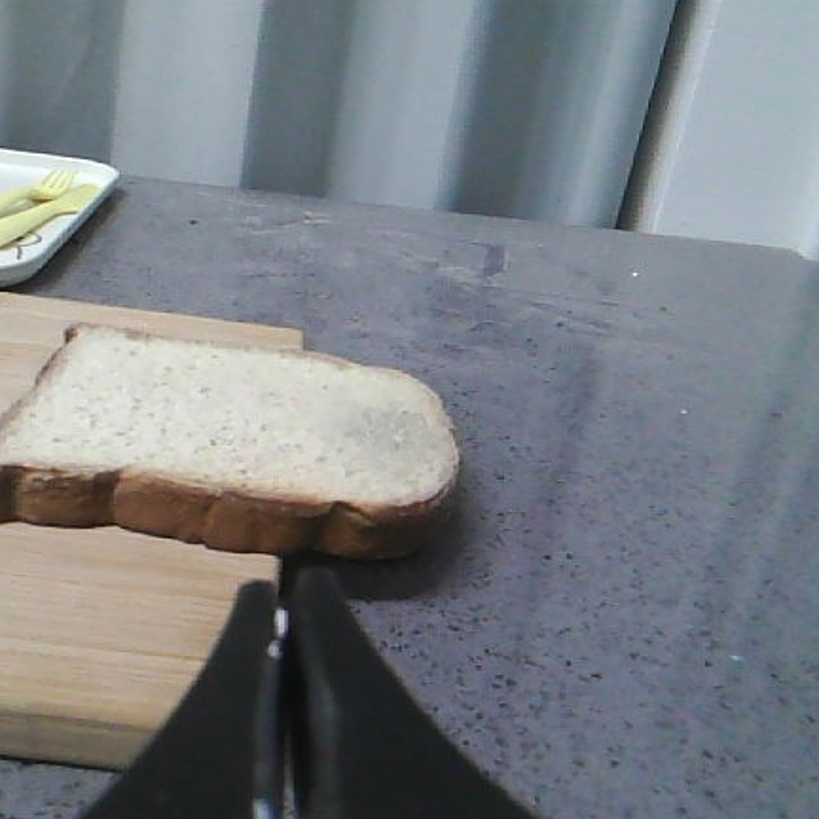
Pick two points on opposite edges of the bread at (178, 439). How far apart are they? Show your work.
Actual size ≈ 13.6 cm
Endpoints: (1, 420), (459, 471)
Size in pixels = sqrt((459 - 1)^2 + (471 - 420)^2) = 461 px
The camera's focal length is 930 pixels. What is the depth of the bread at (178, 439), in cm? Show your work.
Distance = focal length * actual size / size in pixels = 930 * 13.6 / 461 = 27.4 cm
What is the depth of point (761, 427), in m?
0.411
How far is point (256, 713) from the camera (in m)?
0.081
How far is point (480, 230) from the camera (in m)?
0.687
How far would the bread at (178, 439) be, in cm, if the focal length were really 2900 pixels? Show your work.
Distance = focal length * actual size / size in pixels = 2900 * 13.6 / 461 = 85.6 cm
